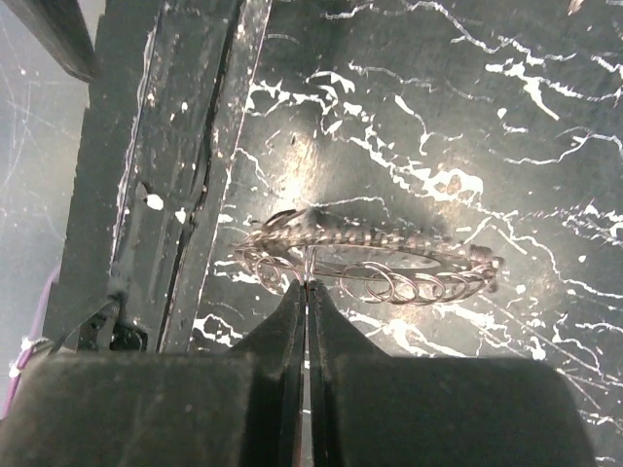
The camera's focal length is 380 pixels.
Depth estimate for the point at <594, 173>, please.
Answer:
27.7 cm
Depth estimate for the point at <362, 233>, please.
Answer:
31.2 cm
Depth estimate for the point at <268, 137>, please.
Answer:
32.1 cm
